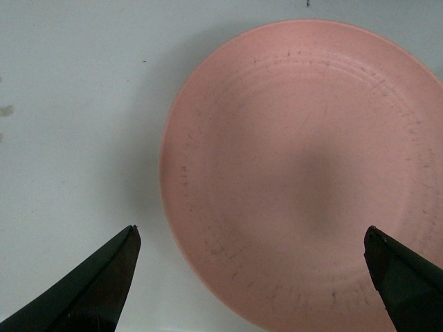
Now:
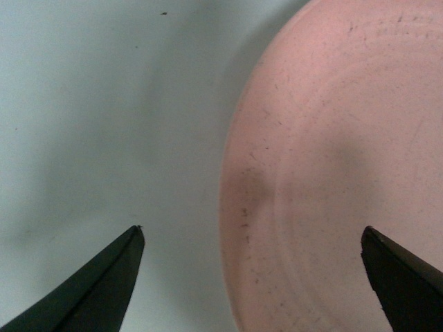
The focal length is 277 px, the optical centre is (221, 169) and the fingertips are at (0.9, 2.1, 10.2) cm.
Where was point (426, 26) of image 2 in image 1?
[308, 57]
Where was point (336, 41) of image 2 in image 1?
[245, 69]
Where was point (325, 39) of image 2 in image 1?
[237, 68]
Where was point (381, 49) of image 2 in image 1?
[279, 72]
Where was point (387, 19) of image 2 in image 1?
[280, 54]
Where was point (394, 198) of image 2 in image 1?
[288, 163]
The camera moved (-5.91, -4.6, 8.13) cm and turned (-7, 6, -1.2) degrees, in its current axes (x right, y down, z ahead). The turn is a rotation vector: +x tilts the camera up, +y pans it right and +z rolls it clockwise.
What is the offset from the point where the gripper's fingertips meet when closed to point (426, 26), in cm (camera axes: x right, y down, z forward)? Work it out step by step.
Same point in image 1: (308, 57)
Lens distortion: small
Without the rotation = (308, 57) rotated by (7, -6, 1.2) degrees = (284, 21)
Shift in x = 284 - 426 = -142 px
Pixels from centre = 284 - 221 = 63 px
Depth = (focal length * move right - pixels from centre * move ahead) / shift = (277 * (-5.91) - 63 * 8.13) / (-142) = (-1637.07 - 512.19) / (-142) = -2149.26 / (-142) = 15.1 cm
Right of the camera = (x - centre x) * depth / focal length = (426 - 221) * 15.1 / 277 = 11.2 cm
Down from the camera = (y - centre y) * depth / focal length = (26 - 169) * 15.1 / 277 = -7.8 cm
Offset = (right, down, depth) - fingertips = (11.2, -7.8, 15.1) - (0.9, 2.1, 10.2) = (10.3, -9.9, 4.9) cm
Would the fingertips close on that exact spot? no
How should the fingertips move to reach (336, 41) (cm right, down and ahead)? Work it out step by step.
Same point in image 1: (245, 69)
Lens distortion: small
Without the rotation = (245, 69) rotated by (7, -6, 1.2) degrees = (219, 30)
Shift in x = 219 - 336 = -117 px
Pixels from centre = 219 - 221 = -2 px
Depth = (focal length * move right - pixels from centre * move ahead) / shift = (277 * (-5.91) - (-2) * 8.13) / (-117) = (-1637.07 - (-16.26)) / (-117) = -1620.81 / (-117) = 13.9 cm
Right of the camera = (x - centre x) * depth / focal length = (336 - 221) * 13.9 / 277 = 5.8 cm
Down from the camera = (y - centre y) * depth / focal length = (41 - 169) * 13.9 / 277 = -6.4 cm
Offset = (right, down, depth) - fingertips = (5.8, -6.4, 13.9) - (0.9, 2.1, 10.2) = (4.9, -8.5, 3.7) cm
Would the fingertips close on that exact spot? no
